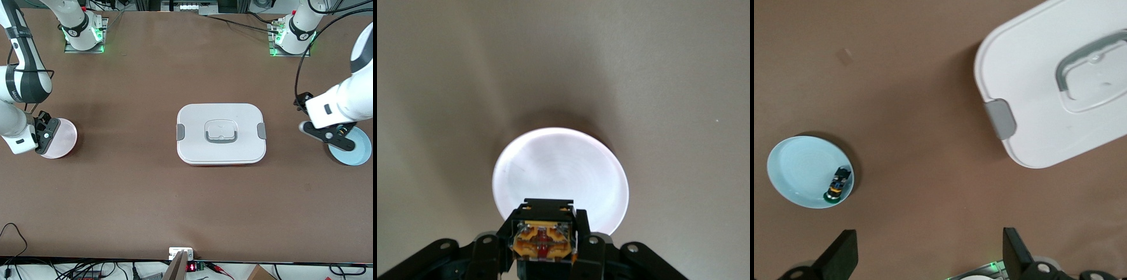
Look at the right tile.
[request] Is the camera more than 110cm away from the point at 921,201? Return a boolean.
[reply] False
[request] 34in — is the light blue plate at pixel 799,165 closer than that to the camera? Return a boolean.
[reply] True
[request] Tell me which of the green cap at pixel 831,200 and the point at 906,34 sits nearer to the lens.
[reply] The point at 906,34
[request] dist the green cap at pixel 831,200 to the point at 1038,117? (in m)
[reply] 0.472m
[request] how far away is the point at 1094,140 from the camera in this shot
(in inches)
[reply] 15.0in
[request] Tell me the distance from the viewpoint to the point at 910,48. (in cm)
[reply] 47.2cm
